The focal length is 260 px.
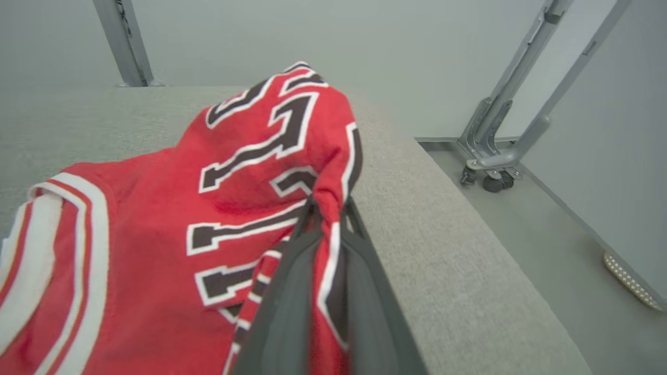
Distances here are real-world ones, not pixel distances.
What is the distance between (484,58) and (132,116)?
87.3 centimetres

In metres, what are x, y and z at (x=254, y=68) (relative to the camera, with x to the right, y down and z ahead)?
(-0.188, -0.281, 0.615)

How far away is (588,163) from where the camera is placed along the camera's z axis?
65.3 centimetres

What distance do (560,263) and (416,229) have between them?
733 millimetres

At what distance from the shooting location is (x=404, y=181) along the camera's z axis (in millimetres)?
265

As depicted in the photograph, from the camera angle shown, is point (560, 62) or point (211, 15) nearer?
point (211, 15)

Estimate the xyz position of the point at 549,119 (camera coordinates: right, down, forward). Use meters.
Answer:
(0.665, -0.196, 0.752)

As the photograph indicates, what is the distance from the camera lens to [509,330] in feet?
0.56

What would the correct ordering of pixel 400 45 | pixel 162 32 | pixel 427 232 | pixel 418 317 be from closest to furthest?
pixel 418 317
pixel 427 232
pixel 162 32
pixel 400 45

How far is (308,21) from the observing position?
57.6 centimetres

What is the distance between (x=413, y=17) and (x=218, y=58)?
480 mm

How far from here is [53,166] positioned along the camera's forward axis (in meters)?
0.20

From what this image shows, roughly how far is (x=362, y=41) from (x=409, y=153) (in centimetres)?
45.8

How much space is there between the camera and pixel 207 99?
31.4cm

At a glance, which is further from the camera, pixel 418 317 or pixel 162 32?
pixel 162 32

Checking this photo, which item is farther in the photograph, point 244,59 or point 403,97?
point 403,97

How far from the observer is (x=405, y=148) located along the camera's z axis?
31.4 cm

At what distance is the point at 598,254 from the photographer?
2.308 ft

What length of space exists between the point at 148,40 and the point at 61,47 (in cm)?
16.4

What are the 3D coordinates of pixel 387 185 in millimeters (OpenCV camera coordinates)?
(57, 1, 255)

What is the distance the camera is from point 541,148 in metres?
0.77

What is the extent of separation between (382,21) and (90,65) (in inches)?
25.86

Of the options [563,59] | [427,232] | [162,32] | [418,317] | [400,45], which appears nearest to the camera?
[418,317]
